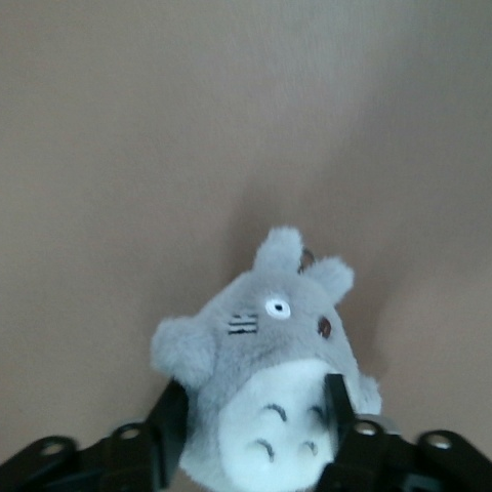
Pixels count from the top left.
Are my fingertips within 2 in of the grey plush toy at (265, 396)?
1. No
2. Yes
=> 2. Yes
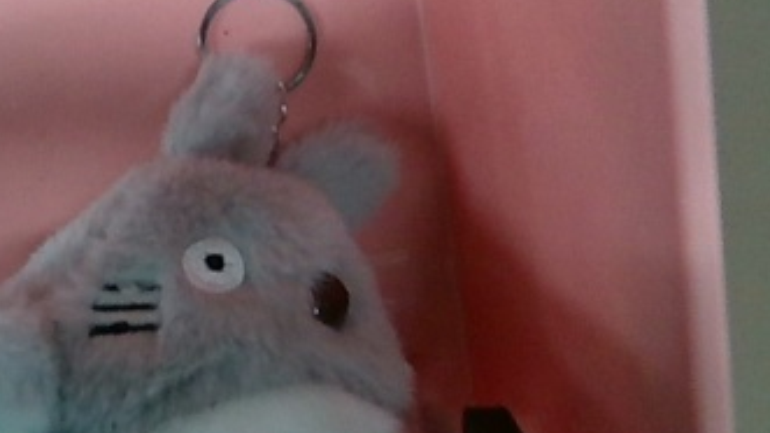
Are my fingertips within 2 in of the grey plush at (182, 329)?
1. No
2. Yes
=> 2. Yes
